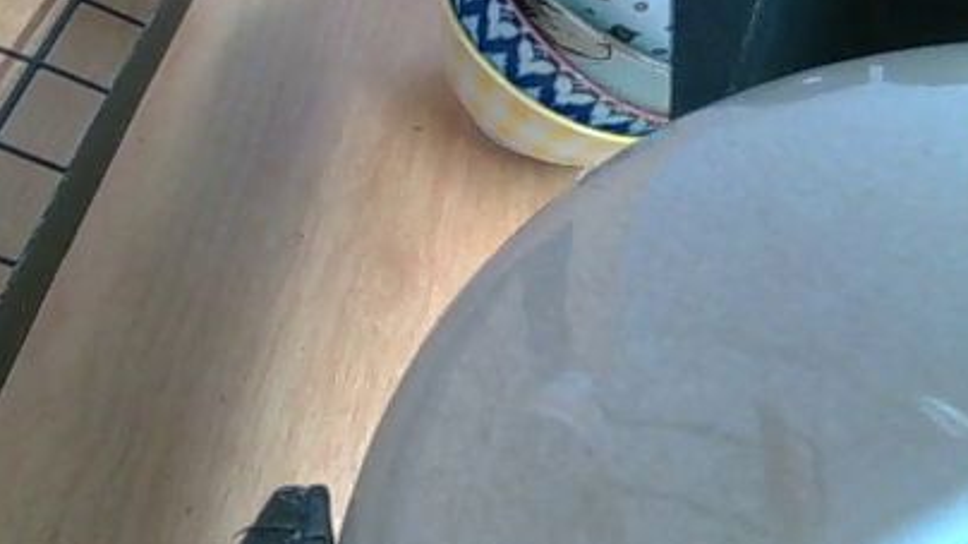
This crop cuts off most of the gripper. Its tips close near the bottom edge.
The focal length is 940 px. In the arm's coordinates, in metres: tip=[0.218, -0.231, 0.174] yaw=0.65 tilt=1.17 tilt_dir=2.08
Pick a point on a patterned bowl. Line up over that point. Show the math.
Patterned bowl: at (501, 109)
Where the gripper would land: (379, 540)
Error right in the image: about 0.086 m
Error up in the image: about 0.209 m
Image right, in the arm's axes = (cos(yaw), sin(yaw)) = (cos(0.65), sin(0.65)) = (0.796, 0.605)
Image up, in the arm's axes = (-sin(yaw), cos(yaw)) = (-0.605, 0.796)
Move = error right * image right + error up * image up = 0.086 * (0.796, 0.605) + 0.209 * (-0.605, 0.796) = (-0.058, 0.218) m
Target = tip + move = (0.218, -0.231) + (-0.058, 0.218) = (0.160, -0.013) m
Distance to move = sqrt((-0.058)^2 + 0.218^2) = 0.226 m
Lined up already (within 0.02 m)? 0.226 >= 0.02, so no
